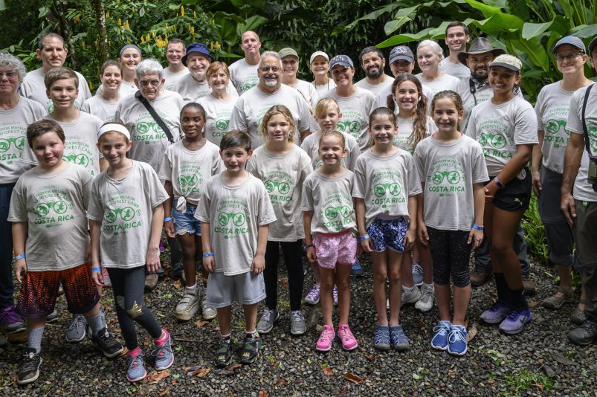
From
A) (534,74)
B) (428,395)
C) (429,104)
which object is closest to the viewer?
(428,395)

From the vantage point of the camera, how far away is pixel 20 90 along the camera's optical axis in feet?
15.2

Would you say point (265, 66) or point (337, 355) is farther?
point (265, 66)

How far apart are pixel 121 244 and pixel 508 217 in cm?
270

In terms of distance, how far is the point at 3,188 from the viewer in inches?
158

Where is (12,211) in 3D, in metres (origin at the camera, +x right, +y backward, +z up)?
(-1.87, -3.56, -0.08)

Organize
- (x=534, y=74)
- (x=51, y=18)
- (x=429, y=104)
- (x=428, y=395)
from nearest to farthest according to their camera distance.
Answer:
(x=428, y=395) < (x=429, y=104) < (x=534, y=74) < (x=51, y=18)

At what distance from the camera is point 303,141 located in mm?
4564

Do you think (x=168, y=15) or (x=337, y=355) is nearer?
(x=337, y=355)

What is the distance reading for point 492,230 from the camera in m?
4.00

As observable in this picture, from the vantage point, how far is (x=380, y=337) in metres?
3.83

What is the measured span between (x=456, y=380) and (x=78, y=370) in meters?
2.53

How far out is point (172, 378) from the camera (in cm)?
359

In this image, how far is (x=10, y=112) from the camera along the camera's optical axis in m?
4.04

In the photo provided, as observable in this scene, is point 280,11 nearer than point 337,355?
No

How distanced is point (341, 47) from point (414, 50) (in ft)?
4.05

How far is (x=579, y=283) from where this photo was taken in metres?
4.44

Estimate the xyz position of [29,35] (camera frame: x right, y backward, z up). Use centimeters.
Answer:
(-469, -944, 284)

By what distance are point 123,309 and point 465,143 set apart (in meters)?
2.52

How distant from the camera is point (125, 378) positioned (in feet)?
11.9

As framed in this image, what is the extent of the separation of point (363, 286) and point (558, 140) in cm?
198

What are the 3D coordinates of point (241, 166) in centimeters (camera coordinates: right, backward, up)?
(-38, -365, 22)

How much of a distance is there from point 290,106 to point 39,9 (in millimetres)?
6267
